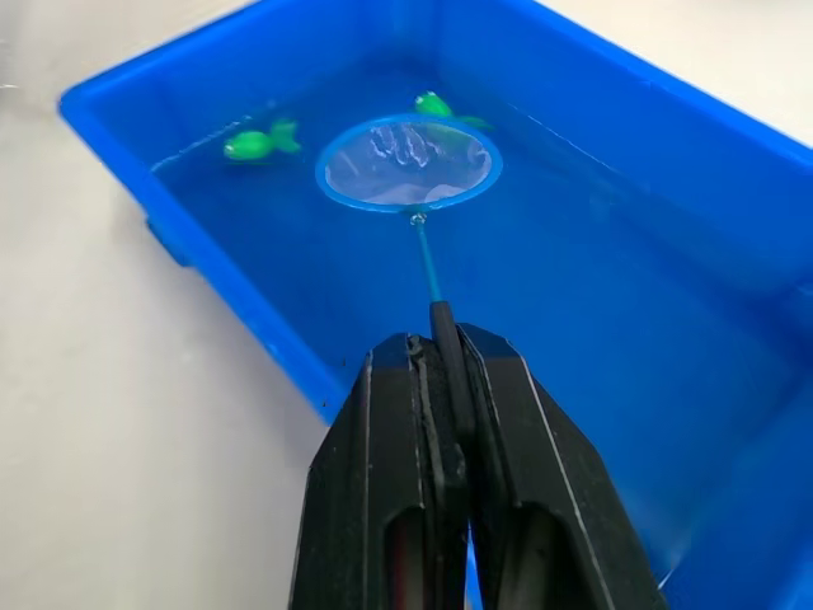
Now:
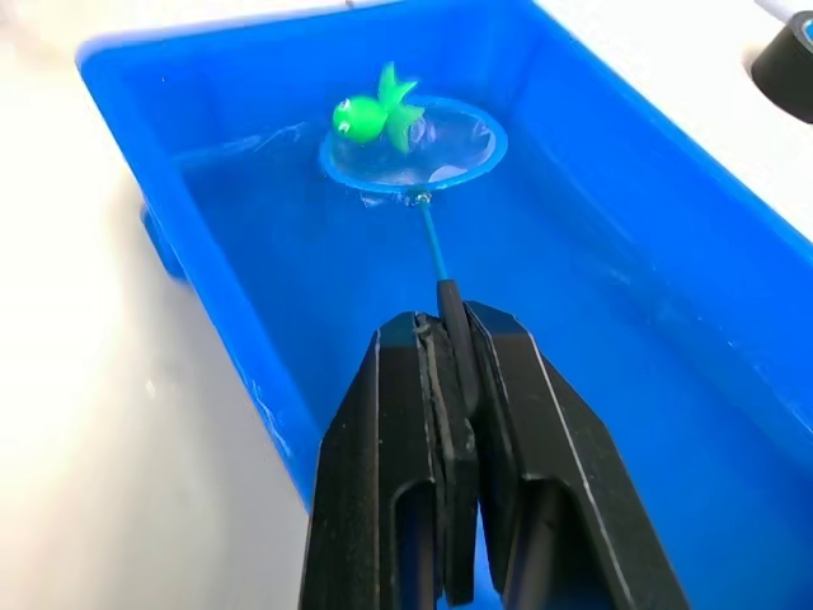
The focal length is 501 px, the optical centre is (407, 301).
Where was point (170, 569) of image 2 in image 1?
[263, 484]
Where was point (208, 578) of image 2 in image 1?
[293, 484]
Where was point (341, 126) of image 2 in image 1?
moved
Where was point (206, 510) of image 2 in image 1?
[277, 437]
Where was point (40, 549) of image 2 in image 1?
[166, 490]
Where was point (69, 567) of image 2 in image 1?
[190, 497]
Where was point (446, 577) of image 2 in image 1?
on the gripper
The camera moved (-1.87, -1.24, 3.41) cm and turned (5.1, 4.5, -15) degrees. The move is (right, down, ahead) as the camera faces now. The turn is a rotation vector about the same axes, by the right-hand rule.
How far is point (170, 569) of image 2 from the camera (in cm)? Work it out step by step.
Same point in image 1: (263, 484)
Lens distortion: small
Without the rotation = (263, 484) rotated by (-5.1, -4.5, 15) degrees = (162, 490)
Shift in y = 490 - 569 = -79 px
Pixels from centre = 490 - 301 = 189 px
Depth = (focal length * move down - pixels from centre * move ahead) / shift = (501 * (-1.24) - 189 * 3.41) / (-79) = (-621.24 - 644.49) / (-79) = -1265.73 / (-79) = 16.0 cm
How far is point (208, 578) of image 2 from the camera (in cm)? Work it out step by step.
Same point in image 1: (293, 484)
Lens distortion: small
Without the rotation = (293, 484) rotated by (-5.1, -4.5, 15) degrees = (194, 497)
Shift in y = 497 - 578 = -81 px
Pixels from centre = 497 - 301 = 196 px
Depth = (focal length * move down - pixels from centre * move ahead) / shift = (501 * (-1.24) - 196 * 3.41) / (-81) = (-621.24 - 668.36) / (-81) = -1289.6 / (-81) = 15.9 cm
